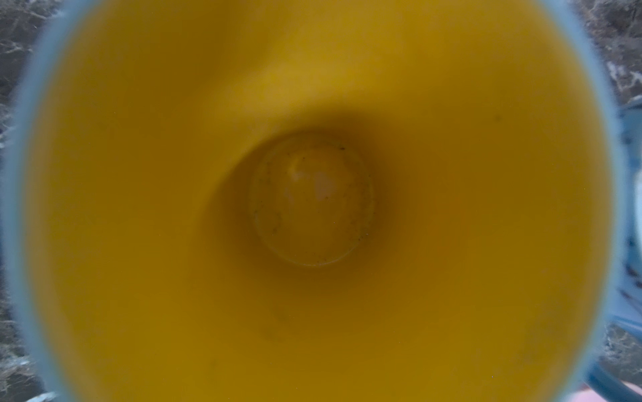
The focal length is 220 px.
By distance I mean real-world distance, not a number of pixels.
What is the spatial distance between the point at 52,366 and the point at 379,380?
0.067 metres

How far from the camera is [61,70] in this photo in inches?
1.54

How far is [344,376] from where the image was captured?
0.063 meters

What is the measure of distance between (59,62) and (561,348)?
4.10 inches

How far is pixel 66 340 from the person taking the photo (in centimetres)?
4.0

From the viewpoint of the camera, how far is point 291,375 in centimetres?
6.3

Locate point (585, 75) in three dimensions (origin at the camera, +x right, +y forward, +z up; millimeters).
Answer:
(52, 43, 23)

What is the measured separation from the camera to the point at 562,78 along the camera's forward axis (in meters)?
0.045

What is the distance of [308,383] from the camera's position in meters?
0.060

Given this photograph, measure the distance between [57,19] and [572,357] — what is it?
0.108 meters

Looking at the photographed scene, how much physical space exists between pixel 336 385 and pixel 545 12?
90 millimetres

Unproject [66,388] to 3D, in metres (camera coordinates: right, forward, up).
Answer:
(-0.044, 0.039, -0.030)

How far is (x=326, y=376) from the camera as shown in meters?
0.063

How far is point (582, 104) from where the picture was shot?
0.144ft

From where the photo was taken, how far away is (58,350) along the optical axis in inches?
1.56

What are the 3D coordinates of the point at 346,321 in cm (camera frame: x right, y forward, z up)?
(1.0, 7.9, -3.9)
